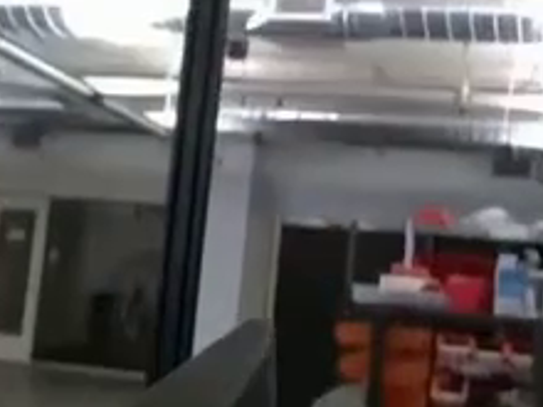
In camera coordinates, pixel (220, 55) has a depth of 0.85 m.
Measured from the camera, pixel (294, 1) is 3.93 m away.
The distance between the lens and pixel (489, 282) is 2.44 m.
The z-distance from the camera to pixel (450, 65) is 4.69 m.
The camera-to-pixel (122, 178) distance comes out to 5.45 m.
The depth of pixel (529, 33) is 3.83 m.
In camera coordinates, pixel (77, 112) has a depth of 5.57 m.
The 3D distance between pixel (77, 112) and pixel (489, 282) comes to 3.82 m.
